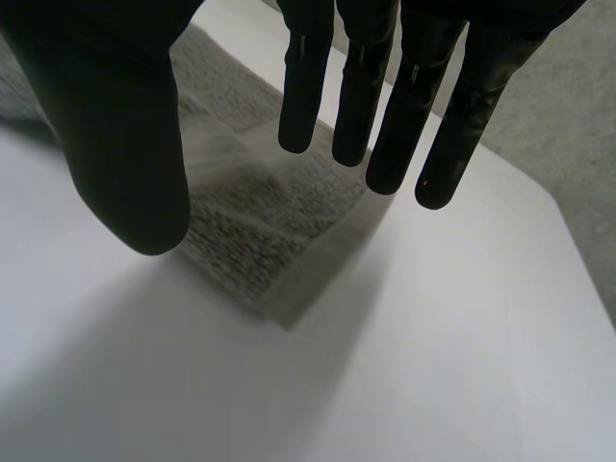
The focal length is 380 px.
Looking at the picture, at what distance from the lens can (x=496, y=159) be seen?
1.900 feet

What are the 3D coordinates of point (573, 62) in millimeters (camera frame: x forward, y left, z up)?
(524, -375, 231)

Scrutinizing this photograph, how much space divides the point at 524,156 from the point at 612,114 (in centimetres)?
12.1

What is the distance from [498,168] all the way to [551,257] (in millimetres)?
196

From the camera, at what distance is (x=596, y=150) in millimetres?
565

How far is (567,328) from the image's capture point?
11.66 inches

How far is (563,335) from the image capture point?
286 millimetres

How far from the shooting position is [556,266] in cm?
37.9

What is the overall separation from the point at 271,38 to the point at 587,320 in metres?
0.487

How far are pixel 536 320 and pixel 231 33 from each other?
0.449 metres

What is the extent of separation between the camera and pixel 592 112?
0.543 meters

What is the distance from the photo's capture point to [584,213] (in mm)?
611

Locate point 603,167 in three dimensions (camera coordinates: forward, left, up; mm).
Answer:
(572, -456, 91)

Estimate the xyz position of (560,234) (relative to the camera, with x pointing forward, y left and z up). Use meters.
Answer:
(0.466, -0.317, -0.008)

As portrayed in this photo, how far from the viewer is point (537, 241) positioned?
410mm

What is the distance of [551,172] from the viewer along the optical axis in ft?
1.968

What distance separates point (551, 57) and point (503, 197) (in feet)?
0.776

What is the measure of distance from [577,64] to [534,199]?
19.8 cm
